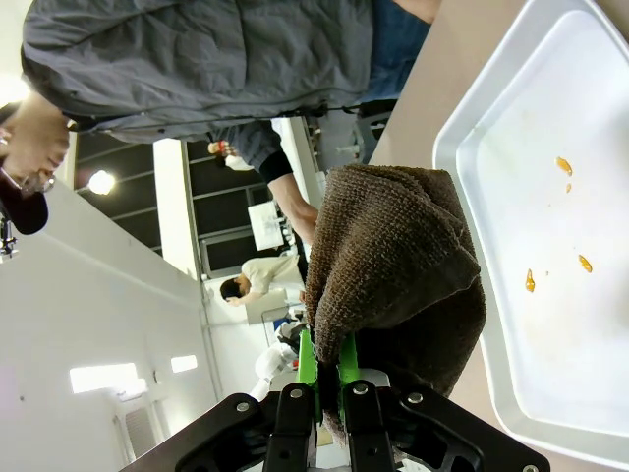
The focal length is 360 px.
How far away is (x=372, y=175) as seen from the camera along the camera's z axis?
0.128m

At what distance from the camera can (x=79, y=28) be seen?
15.25 inches

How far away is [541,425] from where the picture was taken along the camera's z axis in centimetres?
29.1

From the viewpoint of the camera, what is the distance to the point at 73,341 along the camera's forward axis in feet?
6.780

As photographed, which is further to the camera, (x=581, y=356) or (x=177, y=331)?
(x=177, y=331)

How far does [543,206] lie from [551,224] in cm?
1.8

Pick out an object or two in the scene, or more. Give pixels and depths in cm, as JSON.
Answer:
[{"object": "cloth", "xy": [393, 265], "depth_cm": 11.7}]

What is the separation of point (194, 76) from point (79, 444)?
7.841ft

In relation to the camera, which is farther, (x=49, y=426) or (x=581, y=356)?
(x=49, y=426)

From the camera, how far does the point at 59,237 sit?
217.1cm

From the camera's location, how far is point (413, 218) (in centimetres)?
11.8

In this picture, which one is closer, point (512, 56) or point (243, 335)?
point (512, 56)

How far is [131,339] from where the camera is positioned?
9.780 feet

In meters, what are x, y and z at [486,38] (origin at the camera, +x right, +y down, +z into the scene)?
(0.171, -0.203, 0.290)

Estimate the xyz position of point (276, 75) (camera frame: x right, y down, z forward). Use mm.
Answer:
(-61, -269, 533)

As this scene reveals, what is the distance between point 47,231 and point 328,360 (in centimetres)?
267.8

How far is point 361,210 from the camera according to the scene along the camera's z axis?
0.128m

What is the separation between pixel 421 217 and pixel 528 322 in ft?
0.954
